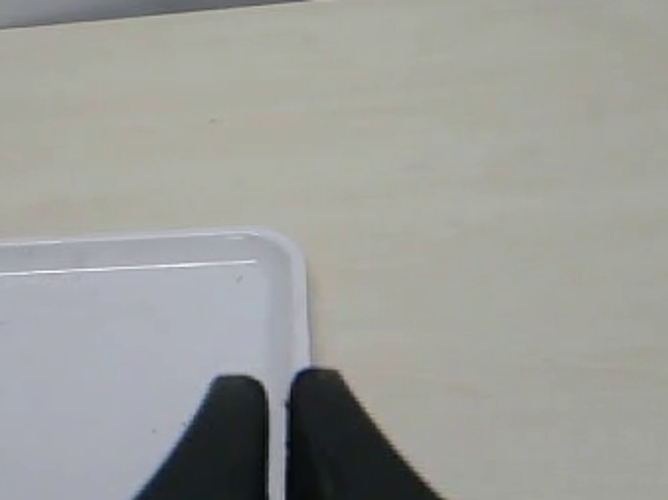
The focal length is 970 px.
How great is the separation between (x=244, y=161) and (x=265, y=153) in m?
0.014

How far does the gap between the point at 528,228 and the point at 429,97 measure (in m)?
0.140

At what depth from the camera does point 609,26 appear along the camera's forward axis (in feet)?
2.120

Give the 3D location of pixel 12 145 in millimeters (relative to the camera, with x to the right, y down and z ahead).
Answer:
(-186, -61, 549)

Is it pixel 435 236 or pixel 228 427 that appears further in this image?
pixel 435 236

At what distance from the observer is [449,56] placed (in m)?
0.623

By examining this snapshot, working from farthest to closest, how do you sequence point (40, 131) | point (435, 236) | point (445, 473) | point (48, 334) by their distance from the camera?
1. point (40, 131)
2. point (435, 236)
3. point (48, 334)
4. point (445, 473)

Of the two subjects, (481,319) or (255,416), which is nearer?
(255,416)

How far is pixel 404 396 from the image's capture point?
38.0cm

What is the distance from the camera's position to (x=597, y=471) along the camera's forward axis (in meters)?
0.350

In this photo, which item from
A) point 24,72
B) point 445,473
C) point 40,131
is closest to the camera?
point 445,473

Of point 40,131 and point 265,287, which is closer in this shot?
point 265,287

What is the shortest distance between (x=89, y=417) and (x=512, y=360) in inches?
6.57

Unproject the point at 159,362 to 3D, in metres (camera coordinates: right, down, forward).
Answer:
(-0.072, 0.046, 0.396)

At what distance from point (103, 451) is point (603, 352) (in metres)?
0.197

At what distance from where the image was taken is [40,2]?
691mm

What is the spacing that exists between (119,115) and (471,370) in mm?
287

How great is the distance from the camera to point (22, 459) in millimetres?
356

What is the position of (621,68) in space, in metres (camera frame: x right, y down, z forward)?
(0.170, -0.109, 0.599)

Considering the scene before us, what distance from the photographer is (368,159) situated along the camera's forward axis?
0.523m

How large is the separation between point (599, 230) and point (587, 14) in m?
0.253

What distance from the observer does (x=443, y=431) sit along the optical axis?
0.365m

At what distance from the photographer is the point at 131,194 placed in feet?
1.646
